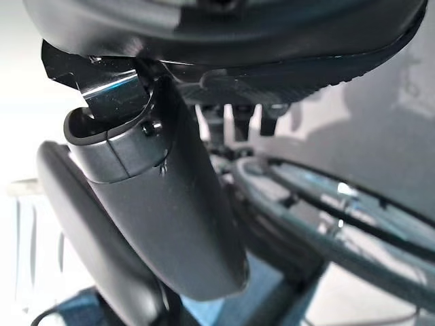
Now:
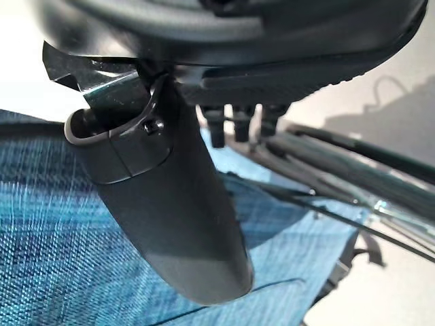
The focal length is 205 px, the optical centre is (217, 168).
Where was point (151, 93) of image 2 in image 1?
on the gripper
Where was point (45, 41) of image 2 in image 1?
on the gripper
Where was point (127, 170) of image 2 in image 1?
on the gripper
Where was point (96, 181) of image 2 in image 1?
on the gripper
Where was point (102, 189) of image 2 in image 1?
on the gripper
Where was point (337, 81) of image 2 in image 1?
on the gripper
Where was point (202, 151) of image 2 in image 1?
on the gripper
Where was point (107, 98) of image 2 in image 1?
on the gripper
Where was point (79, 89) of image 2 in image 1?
on the gripper
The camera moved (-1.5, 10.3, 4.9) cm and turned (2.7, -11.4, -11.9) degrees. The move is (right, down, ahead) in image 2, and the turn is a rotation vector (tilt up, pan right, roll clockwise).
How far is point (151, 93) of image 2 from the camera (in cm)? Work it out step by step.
Same point in image 1: it moves with the camera, so can't triangulate
Estimated depth ≈ 5.8 cm
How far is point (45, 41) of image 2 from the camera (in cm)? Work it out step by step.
Same point in image 1: it moves with the camera, so can't triangulate
Estimated depth ≈ 5.3 cm
